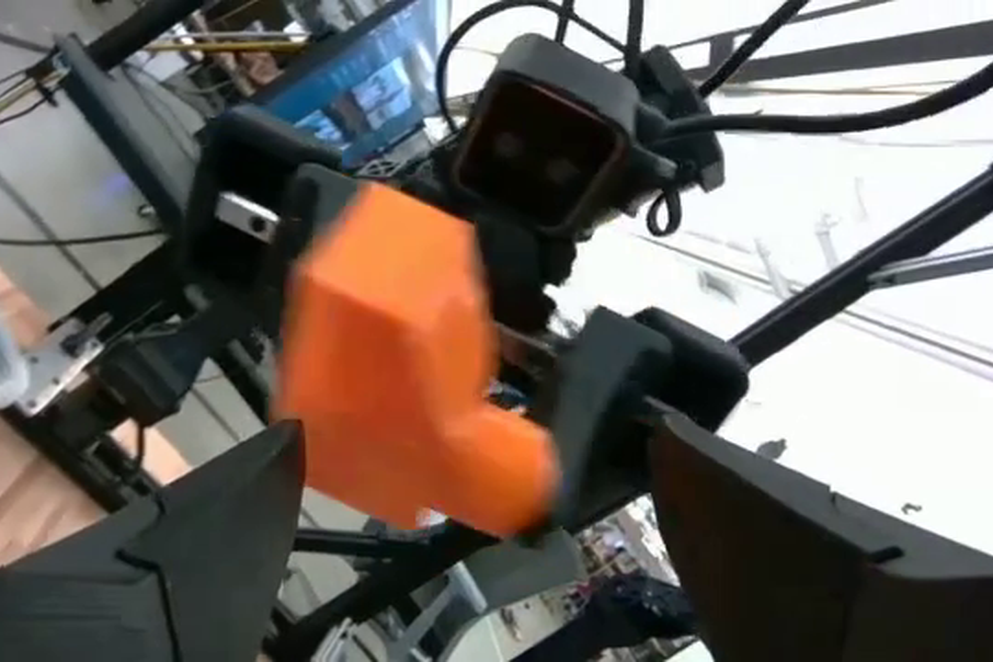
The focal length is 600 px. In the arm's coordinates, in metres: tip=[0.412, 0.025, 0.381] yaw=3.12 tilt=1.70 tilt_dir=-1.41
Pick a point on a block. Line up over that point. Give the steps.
Block: at (387, 368)
Where the gripper would land: (437, 466)
Gap right in the image ~ -0.022 m
Gap up in the image ~ -0.007 m (measured parallel to the ground, though from here the point appears above the landing spot)
Image right, in the arm's axes = (cos(yaw), sin(yaw)) = (cos(3.12), sin(3.12)) = (-1.000, 0.022)
Image up, in the arm's axes = (-sin(yaw), cos(yaw)) = (-0.022, -1.000)
Move = gap right * image right + gap up * image up = -0.022 * (-1.000, 0.022) + (-0.007) * (-0.022, -1.000) = (0.022, 0.007) m
Target = tip + move = (0.412, 0.025) + (0.022, 0.007) = (0.434, 0.032) m
Length of the move = sqrt(0.022**2 + 0.007**2) = 0.023 m
Lined up before moving (within 0.02 m)? 0.023 >= 0.02, so no
